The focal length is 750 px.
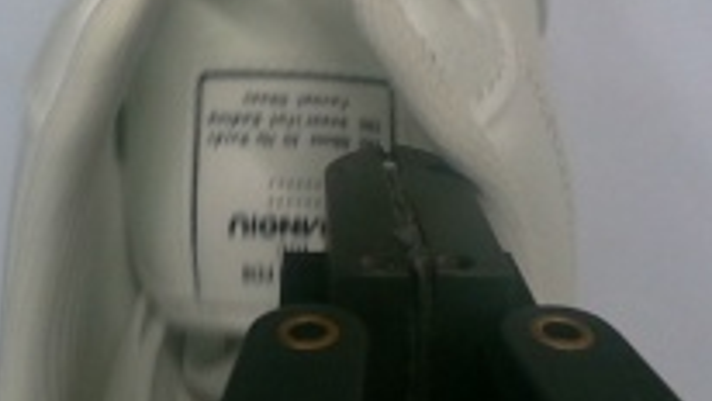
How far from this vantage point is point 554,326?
7.5 cm

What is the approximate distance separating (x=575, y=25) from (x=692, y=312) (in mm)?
82

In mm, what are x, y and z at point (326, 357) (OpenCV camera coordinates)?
(-3, 14, 68)

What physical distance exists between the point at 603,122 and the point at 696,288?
0.048 meters

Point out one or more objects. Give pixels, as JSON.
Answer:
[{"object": "white sneaker", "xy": [285, 98]}]

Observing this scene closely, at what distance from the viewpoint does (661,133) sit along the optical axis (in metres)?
0.199

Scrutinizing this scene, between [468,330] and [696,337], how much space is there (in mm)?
125

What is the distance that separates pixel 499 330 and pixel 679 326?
0.418 feet

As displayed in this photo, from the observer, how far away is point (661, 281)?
187 mm

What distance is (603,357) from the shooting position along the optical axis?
70 millimetres

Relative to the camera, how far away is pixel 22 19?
0.219m

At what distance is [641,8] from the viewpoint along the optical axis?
0.692 feet

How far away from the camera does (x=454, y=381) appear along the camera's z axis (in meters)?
0.079

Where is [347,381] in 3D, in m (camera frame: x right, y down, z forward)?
(-0.001, 0.015, 0.065)

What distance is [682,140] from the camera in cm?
19.8
